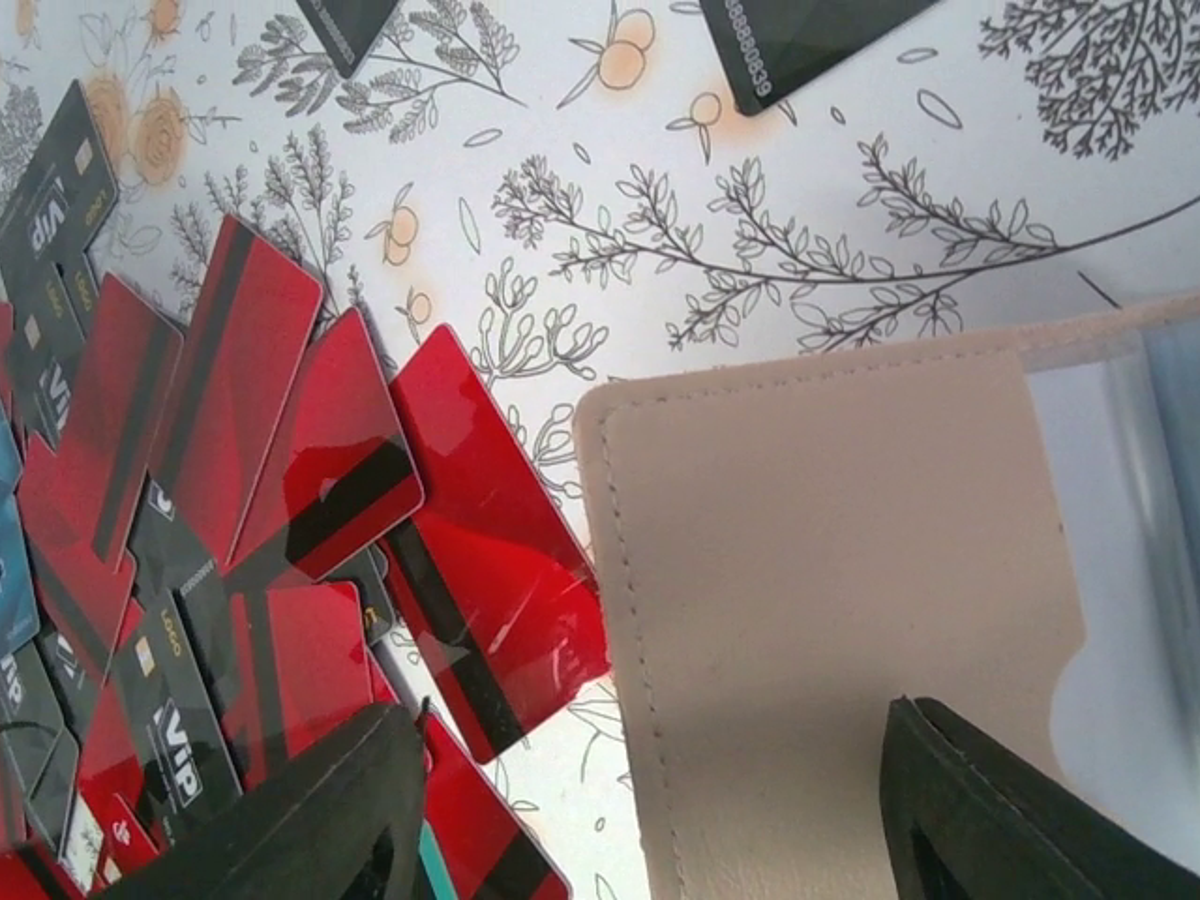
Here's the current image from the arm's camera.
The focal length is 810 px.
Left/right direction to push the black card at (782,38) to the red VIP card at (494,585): left.
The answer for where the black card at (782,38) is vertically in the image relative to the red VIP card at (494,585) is up.
